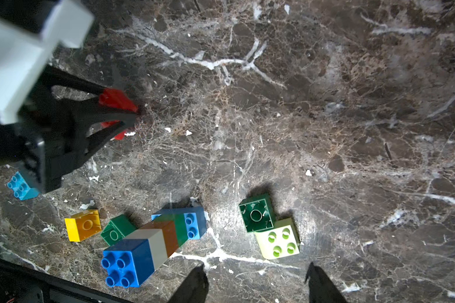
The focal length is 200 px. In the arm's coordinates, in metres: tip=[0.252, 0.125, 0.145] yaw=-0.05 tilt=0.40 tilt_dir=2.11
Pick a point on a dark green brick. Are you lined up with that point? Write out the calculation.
Dark green brick: at (256, 207)
Where the gripper would land: (282, 192)
Error right in the image ≈ -0.026 m
Error up in the image ≈ -0.012 m
Image right, in the arm's axes = (cos(yaw), sin(yaw)) = (cos(-0.05), sin(-0.05)) = (0.999, -0.050)
Image up, in the arm's axes = (-sin(yaw), cos(yaw)) = (0.050, 0.999)
Move = error right · image right + error up · image up = -0.026 · (0.999, -0.050) + (-0.012) · (0.050, 0.999) = (-0.027, -0.011) m
Goal = tip + move = (0.252, 0.125) + (-0.027, -0.011) = (0.225, 0.114) m
Distance to move = √((-0.027)² + (-0.011)²) = 0.029 m
Lined up (within 0.02 m)? 0.029 ≥ 0.02, so no
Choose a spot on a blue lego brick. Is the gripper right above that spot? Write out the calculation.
Blue lego brick: at (127, 262)
Where the gripper would land: (282, 192)
Error right in the image ≈ -0.119 m
Error up in the image ≈ -0.038 m
Image right, in the arm's axes = (cos(yaw), sin(yaw)) = (cos(-0.05), sin(-0.05)) = (0.999, -0.050)
Image up, in the arm's axes = (-sin(yaw), cos(yaw)) = (0.050, 0.999)
Move = error right · image right + error up · image up = -0.119 · (0.999, -0.050) + (-0.038) · (0.050, 0.999) = (-0.121, -0.032) m
Goal = tip + move = (0.252, 0.125) + (-0.121, -0.032) = (0.131, 0.093) m
Distance to move = √((-0.121)² + (-0.032)²) = 0.125 m
Lined up (within 0.02 m)? 0.125 ≥ 0.02, so no
